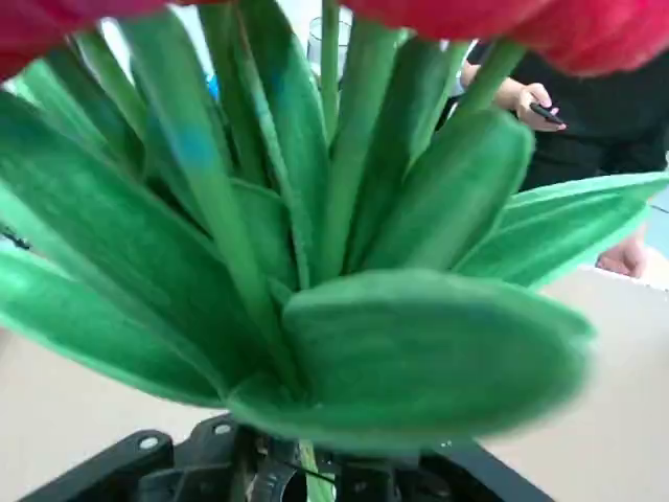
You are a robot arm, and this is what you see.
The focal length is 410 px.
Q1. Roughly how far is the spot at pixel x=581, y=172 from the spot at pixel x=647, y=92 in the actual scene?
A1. Best guess: 20.1 cm.

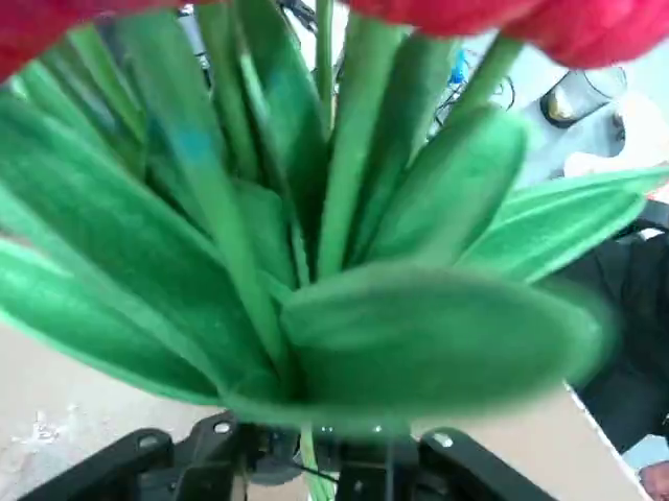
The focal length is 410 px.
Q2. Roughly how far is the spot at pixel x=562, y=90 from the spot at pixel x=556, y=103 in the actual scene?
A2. Best guess: 6.2 cm.

